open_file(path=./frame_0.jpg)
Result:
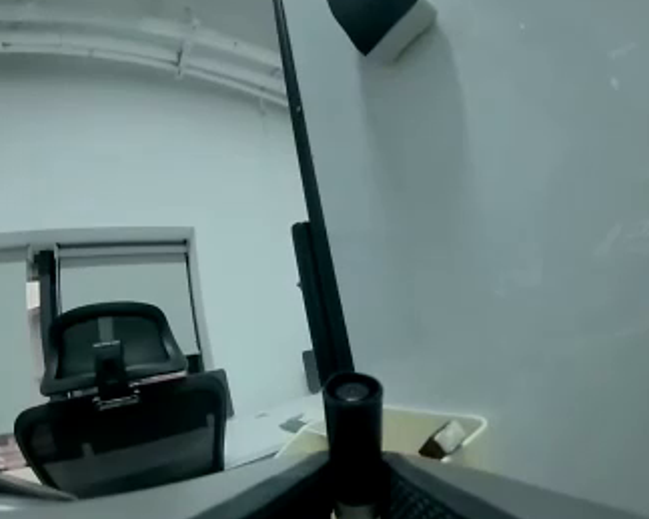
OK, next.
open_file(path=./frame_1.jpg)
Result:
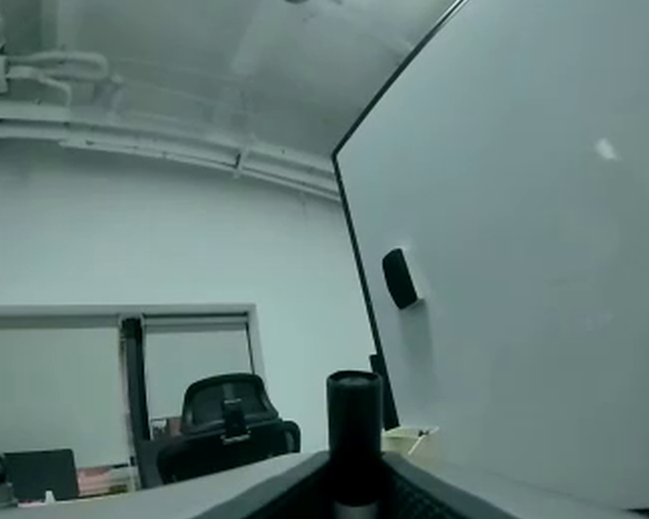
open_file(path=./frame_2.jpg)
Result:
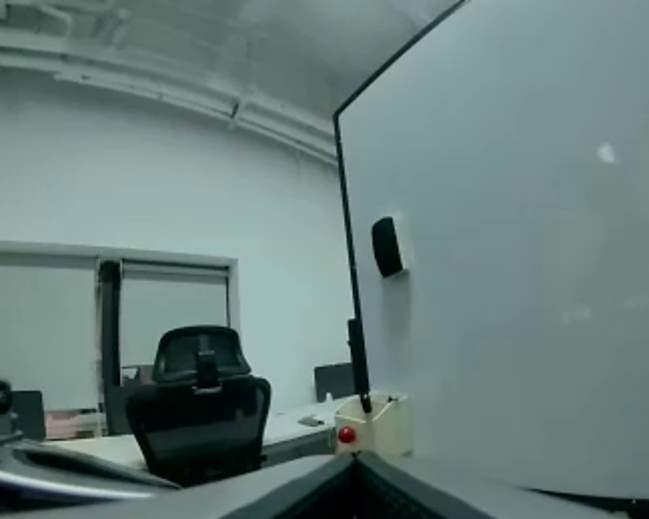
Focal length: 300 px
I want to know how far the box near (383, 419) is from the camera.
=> 462 millimeters
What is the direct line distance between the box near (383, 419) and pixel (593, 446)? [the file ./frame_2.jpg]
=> 323 millimeters
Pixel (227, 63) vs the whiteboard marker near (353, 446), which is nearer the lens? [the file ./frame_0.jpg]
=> the whiteboard marker near (353, 446)
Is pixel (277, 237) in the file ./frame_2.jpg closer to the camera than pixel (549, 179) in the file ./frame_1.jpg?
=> no
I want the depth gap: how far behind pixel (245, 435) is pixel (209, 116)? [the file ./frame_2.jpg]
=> 1219 millimeters
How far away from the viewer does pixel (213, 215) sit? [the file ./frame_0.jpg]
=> 1776 millimeters
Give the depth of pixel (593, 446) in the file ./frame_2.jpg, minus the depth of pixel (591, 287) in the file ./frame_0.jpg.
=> 147 millimeters
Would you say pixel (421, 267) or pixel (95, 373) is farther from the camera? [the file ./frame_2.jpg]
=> pixel (95, 373)
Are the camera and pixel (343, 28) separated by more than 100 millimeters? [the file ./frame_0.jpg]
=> yes
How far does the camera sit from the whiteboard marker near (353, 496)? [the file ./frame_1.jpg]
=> 83 millimeters
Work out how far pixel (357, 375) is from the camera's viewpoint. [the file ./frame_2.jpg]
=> 626 millimeters
